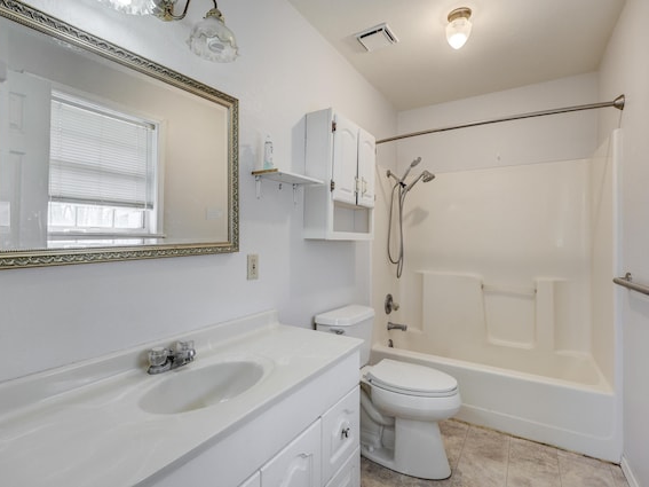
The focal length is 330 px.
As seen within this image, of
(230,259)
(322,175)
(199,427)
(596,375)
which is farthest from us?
(596,375)

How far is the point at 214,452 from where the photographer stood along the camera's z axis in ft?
2.38

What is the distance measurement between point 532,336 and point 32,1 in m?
3.13

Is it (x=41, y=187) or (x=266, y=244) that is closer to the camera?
(x=41, y=187)

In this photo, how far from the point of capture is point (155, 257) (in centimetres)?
112

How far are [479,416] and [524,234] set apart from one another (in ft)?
4.47

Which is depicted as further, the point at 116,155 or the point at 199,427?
the point at 116,155

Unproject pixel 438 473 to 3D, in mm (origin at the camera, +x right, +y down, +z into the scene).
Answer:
(565, 1136, 1665)

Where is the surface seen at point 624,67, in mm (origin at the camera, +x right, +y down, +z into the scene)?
(1539, -906, 1744)

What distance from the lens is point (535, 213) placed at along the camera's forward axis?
2554 millimetres

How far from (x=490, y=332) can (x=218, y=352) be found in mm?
2227

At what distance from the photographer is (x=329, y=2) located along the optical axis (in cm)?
168

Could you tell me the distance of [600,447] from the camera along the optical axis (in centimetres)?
183

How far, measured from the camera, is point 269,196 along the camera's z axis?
160 centimetres

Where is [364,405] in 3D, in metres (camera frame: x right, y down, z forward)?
(0.23, 0.92, 1.92)

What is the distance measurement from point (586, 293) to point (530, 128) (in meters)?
1.28

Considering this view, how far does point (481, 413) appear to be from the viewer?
84.2 inches

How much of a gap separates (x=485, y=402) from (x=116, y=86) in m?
2.48

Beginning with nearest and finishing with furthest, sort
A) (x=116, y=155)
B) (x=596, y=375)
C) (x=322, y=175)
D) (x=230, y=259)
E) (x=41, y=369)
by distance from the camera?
(x=41, y=369) → (x=116, y=155) → (x=230, y=259) → (x=322, y=175) → (x=596, y=375)

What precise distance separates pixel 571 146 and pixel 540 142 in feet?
0.64

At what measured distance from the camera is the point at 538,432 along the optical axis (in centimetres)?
198

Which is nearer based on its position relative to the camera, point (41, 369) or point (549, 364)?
point (41, 369)

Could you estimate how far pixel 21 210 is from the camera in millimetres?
828
